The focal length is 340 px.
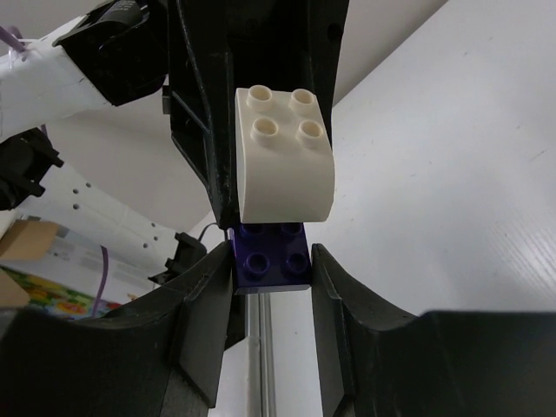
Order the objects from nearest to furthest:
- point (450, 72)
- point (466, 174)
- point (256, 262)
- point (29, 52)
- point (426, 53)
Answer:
point (256, 262)
point (29, 52)
point (466, 174)
point (450, 72)
point (426, 53)

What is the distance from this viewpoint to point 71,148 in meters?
0.71

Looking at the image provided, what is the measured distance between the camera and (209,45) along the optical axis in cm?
13.1

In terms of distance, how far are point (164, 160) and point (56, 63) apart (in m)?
0.50

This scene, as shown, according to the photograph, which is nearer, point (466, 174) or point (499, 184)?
point (499, 184)

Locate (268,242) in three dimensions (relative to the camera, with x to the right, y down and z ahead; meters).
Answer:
(-0.007, 0.015, 0.137)

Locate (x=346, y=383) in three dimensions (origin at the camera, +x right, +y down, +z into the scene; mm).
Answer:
(11, 34, 64)

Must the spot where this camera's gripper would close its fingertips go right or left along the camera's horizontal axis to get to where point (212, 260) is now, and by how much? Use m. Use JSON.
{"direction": "left", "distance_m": 0.020}

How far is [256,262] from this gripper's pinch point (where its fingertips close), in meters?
0.02

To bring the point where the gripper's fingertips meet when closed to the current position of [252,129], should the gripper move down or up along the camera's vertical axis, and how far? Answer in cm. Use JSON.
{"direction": "up", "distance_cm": 4.3}

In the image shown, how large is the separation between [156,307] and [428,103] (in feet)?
1.59

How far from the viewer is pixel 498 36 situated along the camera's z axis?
438 mm

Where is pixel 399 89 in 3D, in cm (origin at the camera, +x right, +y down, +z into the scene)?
(18.1, -18.6, 54.1)

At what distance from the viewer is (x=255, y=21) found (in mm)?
160

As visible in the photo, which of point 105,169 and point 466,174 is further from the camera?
point 105,169

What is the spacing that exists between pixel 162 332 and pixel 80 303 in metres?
0.89

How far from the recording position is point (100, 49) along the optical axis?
0.24 meters

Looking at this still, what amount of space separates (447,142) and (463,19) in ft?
0.77

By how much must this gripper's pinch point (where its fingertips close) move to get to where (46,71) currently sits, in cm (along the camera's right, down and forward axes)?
(-18.2, -12.4, 11.5)

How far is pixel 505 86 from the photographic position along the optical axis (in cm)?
39.1

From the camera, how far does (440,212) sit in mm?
372

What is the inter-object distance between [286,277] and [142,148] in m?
0.68

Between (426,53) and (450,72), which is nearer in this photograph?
(450,72)

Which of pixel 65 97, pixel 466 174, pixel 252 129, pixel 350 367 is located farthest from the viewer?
pixel 466 174

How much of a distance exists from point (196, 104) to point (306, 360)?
35.2 centimetres

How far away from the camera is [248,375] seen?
0.46 m

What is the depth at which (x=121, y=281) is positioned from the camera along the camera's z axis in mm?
842
